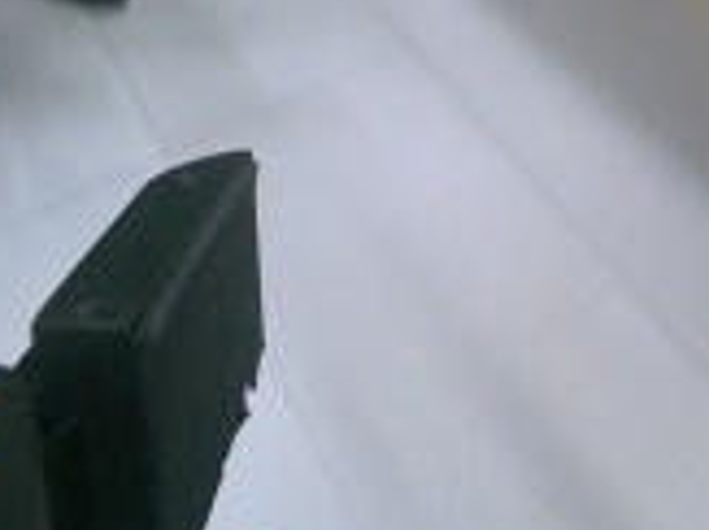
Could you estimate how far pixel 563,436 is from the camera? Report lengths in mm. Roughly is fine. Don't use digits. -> Two hundred thirty millimetres
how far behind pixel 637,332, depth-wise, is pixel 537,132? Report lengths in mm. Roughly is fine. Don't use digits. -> Forty-nine millimetres
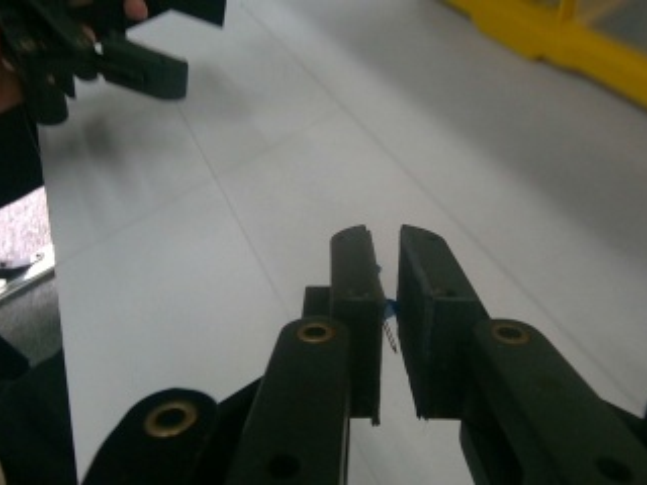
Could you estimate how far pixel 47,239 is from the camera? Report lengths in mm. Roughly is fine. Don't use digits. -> One thousand two hundred ninety-two millimetres
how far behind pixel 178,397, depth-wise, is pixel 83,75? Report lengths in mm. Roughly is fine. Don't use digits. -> One hundred fifty-nine millimetres
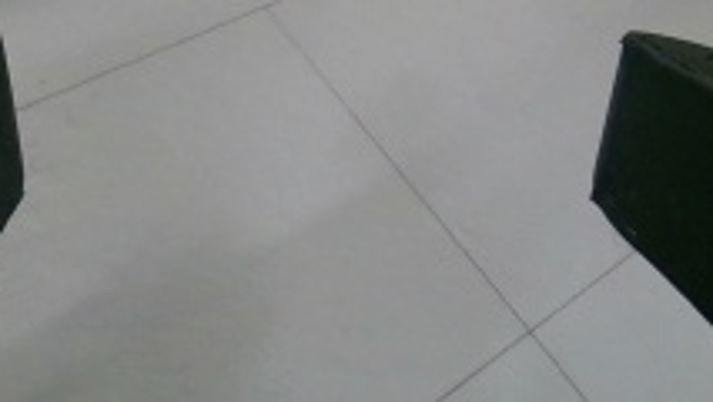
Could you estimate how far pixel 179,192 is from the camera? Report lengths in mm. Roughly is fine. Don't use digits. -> One hundred forty-one millimetres
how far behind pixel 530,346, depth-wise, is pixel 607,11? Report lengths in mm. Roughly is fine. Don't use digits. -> Fifty-two millimetres
